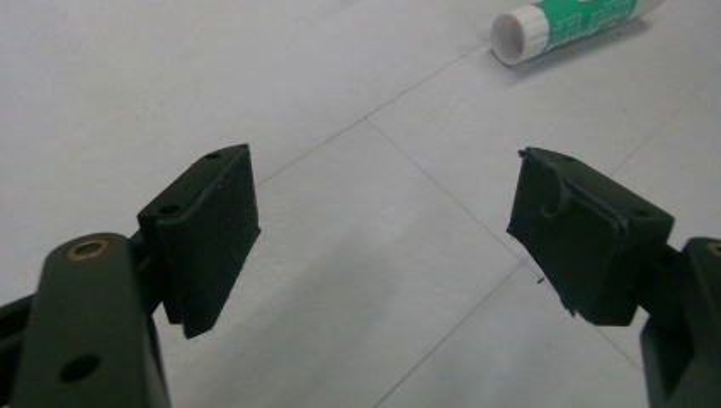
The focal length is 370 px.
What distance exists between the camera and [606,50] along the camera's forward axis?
0.646 ft

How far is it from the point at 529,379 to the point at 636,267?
0.06m

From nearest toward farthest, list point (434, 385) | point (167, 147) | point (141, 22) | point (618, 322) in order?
1. point (618, 322)
2. point (434, 385)
3. point (167, 147)
4. point (141, 22)

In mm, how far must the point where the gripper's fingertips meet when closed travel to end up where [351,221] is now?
40

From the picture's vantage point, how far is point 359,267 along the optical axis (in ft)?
0.45

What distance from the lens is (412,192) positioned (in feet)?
0.50

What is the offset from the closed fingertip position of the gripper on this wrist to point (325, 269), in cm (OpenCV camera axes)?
(-1.8, 2.8, 2.7)

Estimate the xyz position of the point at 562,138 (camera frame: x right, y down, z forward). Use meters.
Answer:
(0.091, -0.030, 0.167)

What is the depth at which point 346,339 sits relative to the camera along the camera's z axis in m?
0.12

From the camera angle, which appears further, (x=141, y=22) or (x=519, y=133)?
(x=141, y=22)

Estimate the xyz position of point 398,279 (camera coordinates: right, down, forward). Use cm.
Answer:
(1.4, 2.7, 13.3)

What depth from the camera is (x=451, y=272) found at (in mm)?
135

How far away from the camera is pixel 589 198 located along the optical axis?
0.08 m

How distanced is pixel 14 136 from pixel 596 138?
0.856ft

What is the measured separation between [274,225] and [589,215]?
106 mm

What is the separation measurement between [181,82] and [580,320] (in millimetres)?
200

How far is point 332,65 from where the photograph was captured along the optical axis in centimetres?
18.9

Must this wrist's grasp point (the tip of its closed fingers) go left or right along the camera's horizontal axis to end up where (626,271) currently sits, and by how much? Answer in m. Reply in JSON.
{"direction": "right", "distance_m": 0.047}

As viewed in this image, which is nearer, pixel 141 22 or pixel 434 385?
pixel 434 385

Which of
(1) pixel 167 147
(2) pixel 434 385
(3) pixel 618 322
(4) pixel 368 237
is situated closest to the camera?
(3) pixel 618 322

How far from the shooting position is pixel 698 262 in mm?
63

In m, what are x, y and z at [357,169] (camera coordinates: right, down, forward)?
(-0.001, -0.015, 0.157)

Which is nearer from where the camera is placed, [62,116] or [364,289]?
[364,289]

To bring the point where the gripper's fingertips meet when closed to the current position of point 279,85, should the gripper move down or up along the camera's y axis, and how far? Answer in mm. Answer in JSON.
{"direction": "up", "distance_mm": 54}

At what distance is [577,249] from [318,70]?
0.15m

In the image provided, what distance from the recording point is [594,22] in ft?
0.60
